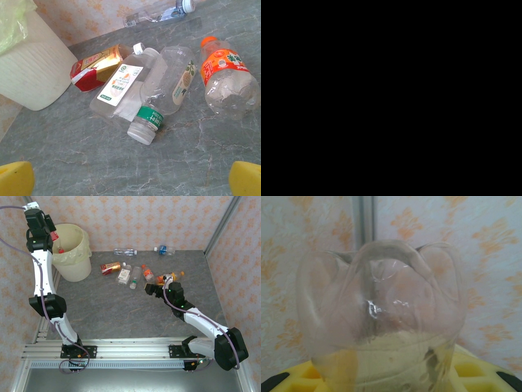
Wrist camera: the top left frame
Question: Compute the depth of the orange-capped bottle @ column 227, row 78 in camera coordinates.
A) 6.6 in
B) 9.4 in
Answer: B) 9.4 in

Question: Now determine: the white-labelled bottle @ column 118, row 85 or the red-and-gold bottle @ column 96, row 65, which is farther from the camera?
A) the white-labelled bottle
B) the red-and-gold bottle
Answer: B) the red-and-gold bottle

Question: What is the direct line distance between the red-and-gold bottle @ column 96, row 65 and the orange-capped bottle @ column 227, row 78?
A) 5.4 in
B) 10.7 in
Answer: B) 10.7 in

Question: How far is the white-labelled bottle @ column 118, row 85 from point column 205, row 78?
A) 6.0 in
B) 3.3 in
Answer: A) 6.0 in

